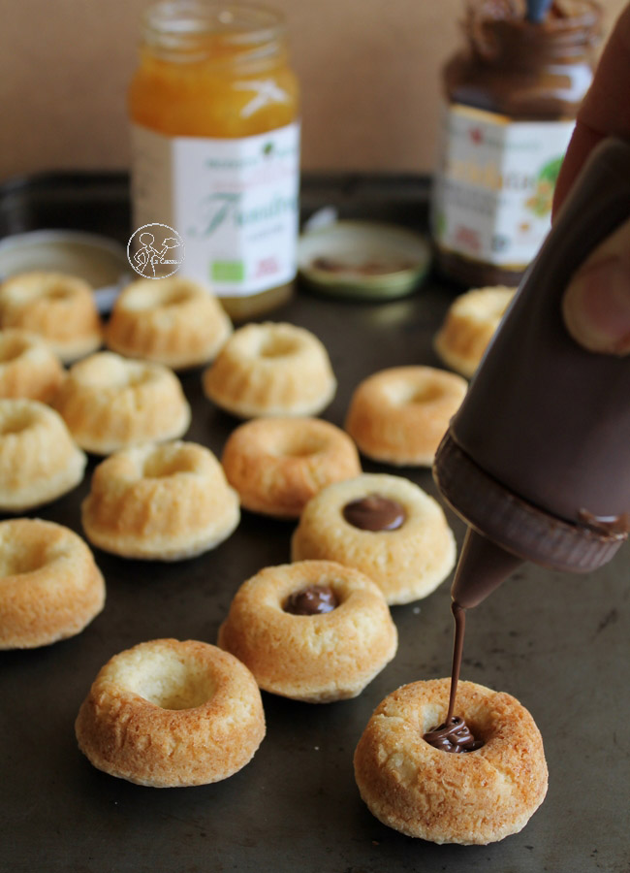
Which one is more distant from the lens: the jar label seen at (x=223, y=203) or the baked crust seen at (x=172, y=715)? I think the jar label.
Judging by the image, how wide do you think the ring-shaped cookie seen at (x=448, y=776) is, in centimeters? The ring-shaped cookie seen at (x=448, y=776): about 4.8 centimeters.
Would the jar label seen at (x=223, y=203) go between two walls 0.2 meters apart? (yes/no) yes
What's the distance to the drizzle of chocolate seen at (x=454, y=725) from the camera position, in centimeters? Roughly 41.1 centimeters from the viewpoint.
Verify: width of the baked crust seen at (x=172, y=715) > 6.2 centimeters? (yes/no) no
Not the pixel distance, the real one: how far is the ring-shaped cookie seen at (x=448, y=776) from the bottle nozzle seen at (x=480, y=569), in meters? Roughly 0.064 meters in a straight line.
